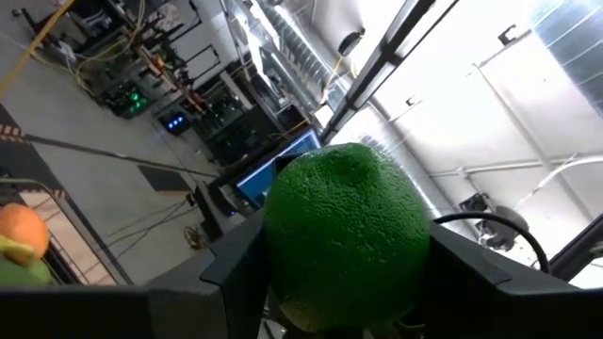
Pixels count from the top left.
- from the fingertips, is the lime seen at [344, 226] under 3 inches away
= yes
